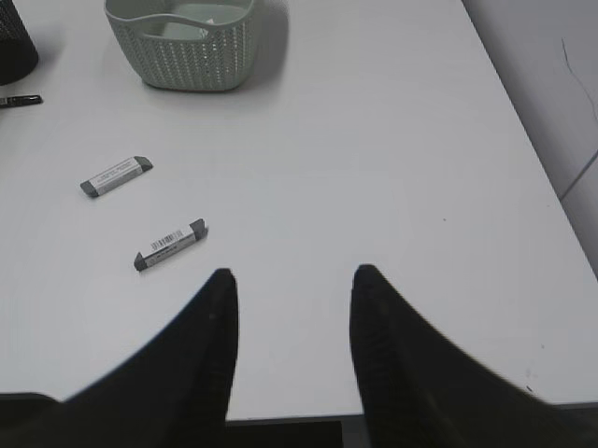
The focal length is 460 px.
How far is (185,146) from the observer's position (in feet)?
1.505

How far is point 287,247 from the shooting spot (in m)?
0.391

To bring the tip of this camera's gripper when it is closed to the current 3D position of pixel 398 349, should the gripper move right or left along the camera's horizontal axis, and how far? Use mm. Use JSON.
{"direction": "right", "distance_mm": 18}

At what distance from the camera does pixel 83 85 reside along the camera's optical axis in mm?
510

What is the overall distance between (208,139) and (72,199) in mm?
137

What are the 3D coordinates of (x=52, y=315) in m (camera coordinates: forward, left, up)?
(0.351, 0.188, -0.082)

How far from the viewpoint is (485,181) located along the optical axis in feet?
1.447

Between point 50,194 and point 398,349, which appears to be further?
point 50,194

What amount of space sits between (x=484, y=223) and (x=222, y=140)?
0.262 meters

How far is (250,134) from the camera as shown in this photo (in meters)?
0.471

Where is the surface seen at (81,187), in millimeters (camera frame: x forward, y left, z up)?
(413, 196, 17)

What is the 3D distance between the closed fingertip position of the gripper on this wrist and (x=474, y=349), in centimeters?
26.9

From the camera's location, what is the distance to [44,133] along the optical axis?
0.465m

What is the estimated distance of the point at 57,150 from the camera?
1.482 feet

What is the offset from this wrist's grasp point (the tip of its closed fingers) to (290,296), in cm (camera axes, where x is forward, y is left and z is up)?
(24.3, 0.7, -4.6)

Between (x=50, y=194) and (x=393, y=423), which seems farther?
(x=50, y=194)

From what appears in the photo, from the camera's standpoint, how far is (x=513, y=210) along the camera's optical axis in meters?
0.421

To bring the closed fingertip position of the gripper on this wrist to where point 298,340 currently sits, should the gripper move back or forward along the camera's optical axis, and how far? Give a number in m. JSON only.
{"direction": "forward", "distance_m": 0.222}

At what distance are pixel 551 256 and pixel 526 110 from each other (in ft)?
0.629

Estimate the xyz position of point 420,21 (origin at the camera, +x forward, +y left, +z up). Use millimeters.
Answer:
(600, -155, 240)

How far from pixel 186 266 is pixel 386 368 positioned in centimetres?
31.2

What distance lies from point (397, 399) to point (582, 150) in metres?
0.430

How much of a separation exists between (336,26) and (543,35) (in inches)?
9.41

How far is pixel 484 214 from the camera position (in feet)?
1.370

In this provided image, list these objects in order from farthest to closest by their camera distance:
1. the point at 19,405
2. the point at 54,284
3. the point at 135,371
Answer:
the point at 54,284 > the point at 19,405 > the point at 135,371

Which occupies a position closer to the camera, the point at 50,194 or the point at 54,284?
the point at 54,284

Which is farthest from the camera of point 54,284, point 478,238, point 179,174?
point 179,174
